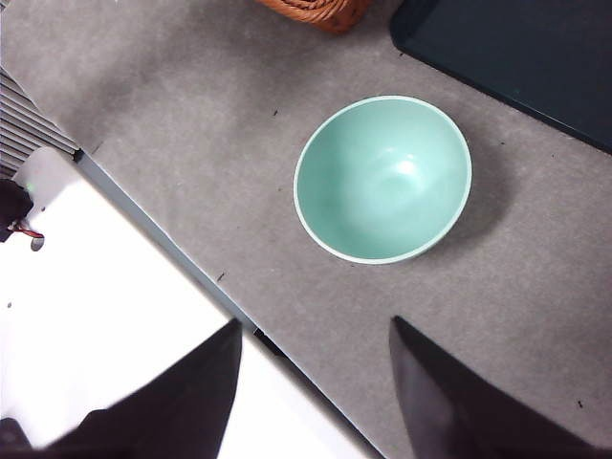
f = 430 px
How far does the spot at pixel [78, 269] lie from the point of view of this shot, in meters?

0.427

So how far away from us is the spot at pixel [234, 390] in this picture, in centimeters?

11.4

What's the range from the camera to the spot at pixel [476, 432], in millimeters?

70

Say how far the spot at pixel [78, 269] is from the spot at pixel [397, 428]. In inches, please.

13.1

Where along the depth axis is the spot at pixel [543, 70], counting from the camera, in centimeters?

32.1

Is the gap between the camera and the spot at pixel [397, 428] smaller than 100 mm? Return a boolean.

false

